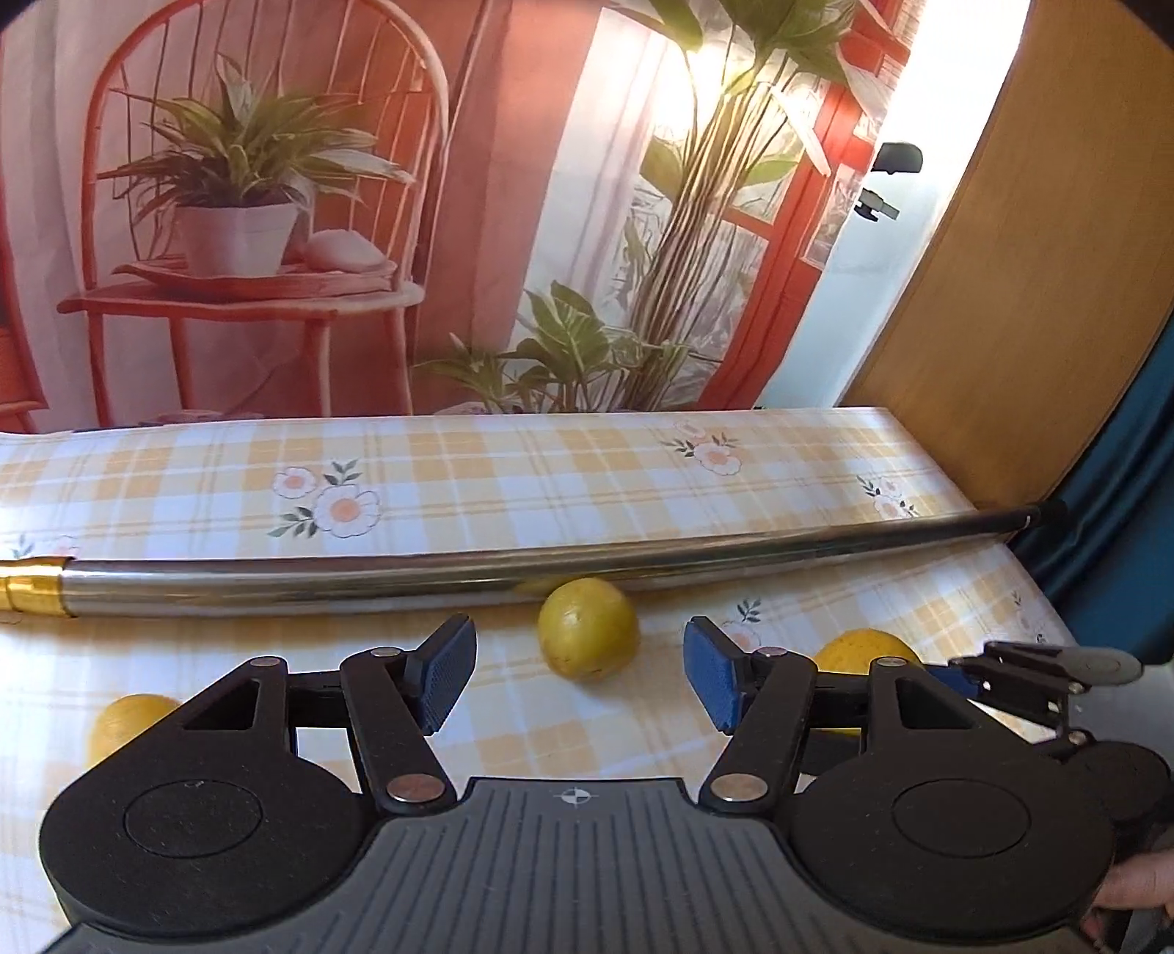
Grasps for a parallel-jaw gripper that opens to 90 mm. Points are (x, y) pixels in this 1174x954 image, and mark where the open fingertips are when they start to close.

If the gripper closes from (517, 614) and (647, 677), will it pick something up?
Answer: Yes

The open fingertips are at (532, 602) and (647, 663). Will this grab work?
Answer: Yes

